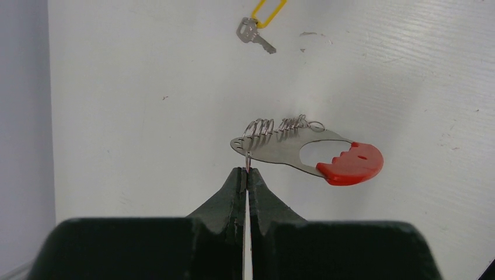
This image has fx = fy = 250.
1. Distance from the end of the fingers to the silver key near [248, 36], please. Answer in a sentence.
That's about 20 centimetres.
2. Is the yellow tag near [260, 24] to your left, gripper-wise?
No.
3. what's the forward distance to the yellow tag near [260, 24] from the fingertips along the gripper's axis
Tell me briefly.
Approximately 20 centimetres.
